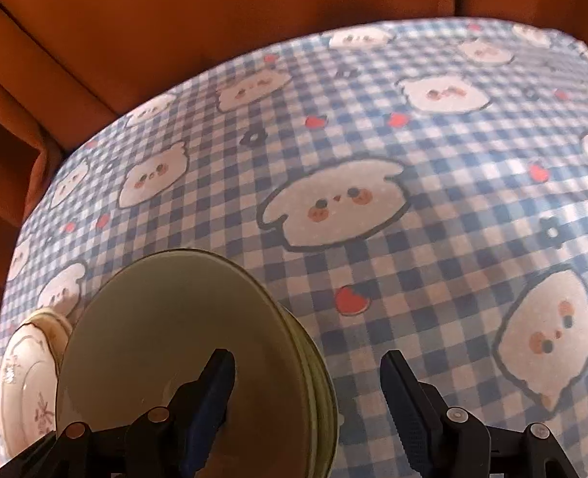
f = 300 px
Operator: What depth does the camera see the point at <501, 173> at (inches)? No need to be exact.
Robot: ~8 inches
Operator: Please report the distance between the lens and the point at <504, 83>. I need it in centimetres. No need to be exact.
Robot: ~26 centimetres
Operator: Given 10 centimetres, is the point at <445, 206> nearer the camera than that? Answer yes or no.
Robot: no
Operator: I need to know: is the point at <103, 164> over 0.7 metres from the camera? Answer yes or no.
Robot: no
